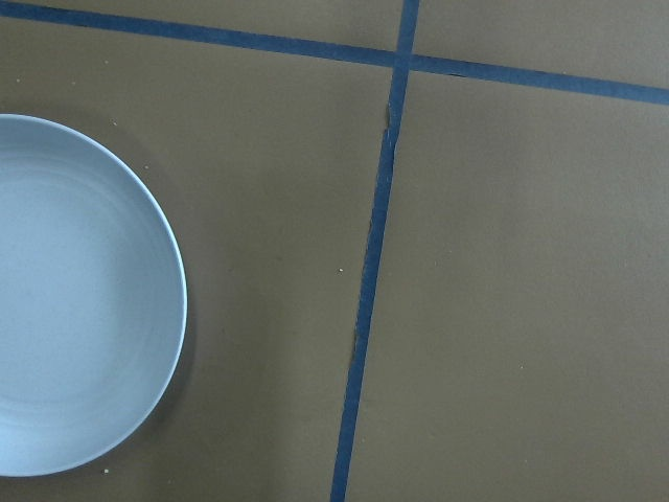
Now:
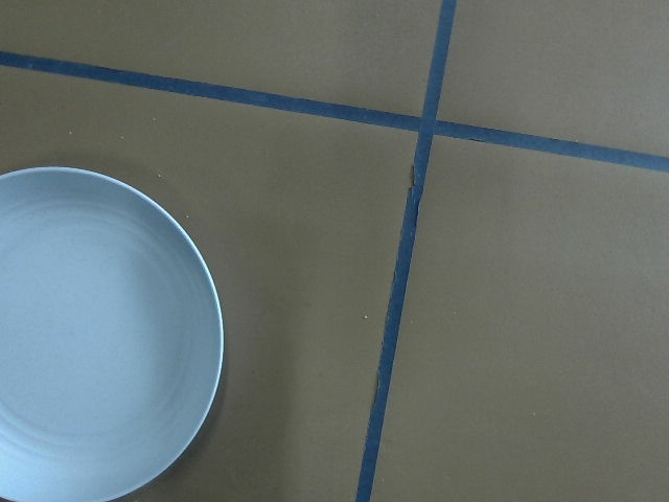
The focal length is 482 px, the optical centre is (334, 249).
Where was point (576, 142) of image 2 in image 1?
[564, 75]
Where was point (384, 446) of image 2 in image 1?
[364, 405]
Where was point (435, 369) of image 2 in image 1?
[416, 323]
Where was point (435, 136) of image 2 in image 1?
[411, 72]
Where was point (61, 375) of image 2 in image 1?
[20, 340]
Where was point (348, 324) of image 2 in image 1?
[323, 278]
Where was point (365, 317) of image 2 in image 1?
[340, 270]
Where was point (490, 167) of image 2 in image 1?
[471, 105]
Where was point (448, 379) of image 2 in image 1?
[431, 333]
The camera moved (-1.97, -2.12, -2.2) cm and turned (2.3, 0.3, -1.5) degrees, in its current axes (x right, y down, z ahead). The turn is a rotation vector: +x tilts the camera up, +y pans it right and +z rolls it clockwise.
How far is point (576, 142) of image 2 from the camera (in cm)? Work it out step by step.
Same point in image 1: (564, 75)
Lens distortion: small
Without the rotation = (564, 75) rotated by (-2.3, -0.3, 1.5) degrees = (562, 103)
Disparity in y = 103 - 142 = -39 px
Pixels from centre = 103 - 249 = -146 px
Depth = (focal length * move down - pixels from centre * move ahead) / disparity = (482 * (-2.12) - (-146) * (-2.2)) / (-39) = (-1021.84 - 321.2) / (-39) = -1343.04 / (-39) = 34.4 cm
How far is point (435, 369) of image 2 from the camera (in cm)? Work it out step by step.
Same point in image 1: (416, 323)
Lens distortion: small
Without the rotation = (416, 323) rotated by (-2.3, -0.3, 1.5) degrees = (412, 345)
Disparity in y = 345 - 369 = -24 px
Pixels from centre = 345 - 249 = 96 px
Depth = (focal length * move down - pixels from centre * move ahead) / disparity = (482 * (-2.12) - 96 * (-2.2)) / (-24) = (-1021.84 - (-211.2)) / (-24) = -810.64 / (-24) = 33.8 cm
